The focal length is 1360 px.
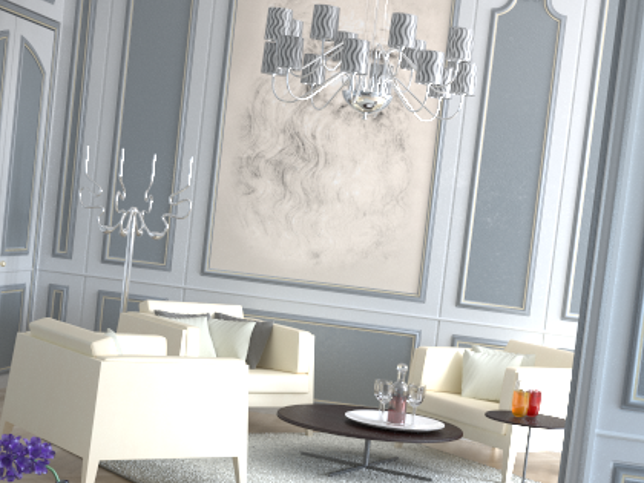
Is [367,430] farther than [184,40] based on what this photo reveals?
No

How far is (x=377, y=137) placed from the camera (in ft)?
25.0

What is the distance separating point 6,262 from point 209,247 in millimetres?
1111

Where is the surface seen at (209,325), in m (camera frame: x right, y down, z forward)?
(-0.59, 0.45, 7.21)

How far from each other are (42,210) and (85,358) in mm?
2831

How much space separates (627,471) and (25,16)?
471 cm

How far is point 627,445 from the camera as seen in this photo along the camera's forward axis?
12.6ft

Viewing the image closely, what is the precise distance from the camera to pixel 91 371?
205 inches

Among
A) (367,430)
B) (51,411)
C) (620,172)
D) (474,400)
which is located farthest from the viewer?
(474,400)

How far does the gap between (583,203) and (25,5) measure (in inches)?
125

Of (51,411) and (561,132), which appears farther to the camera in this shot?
(561,132)

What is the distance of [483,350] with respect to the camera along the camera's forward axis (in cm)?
707

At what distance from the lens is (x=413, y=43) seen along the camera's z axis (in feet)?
19.0

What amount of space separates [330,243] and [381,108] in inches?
62.9

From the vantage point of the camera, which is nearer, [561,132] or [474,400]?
[474,400]

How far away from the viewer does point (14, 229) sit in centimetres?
758

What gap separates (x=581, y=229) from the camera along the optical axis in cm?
745

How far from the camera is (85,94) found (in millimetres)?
7898

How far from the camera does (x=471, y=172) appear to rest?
7.55 m

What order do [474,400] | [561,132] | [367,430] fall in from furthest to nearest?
[561,132] > [474,400] > [367,430]

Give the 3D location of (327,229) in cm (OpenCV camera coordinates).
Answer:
(3, -7, 768)

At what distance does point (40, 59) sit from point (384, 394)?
2.92 meters

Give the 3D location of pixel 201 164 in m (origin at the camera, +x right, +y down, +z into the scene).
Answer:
(-0.68, -0.43, 7.80)
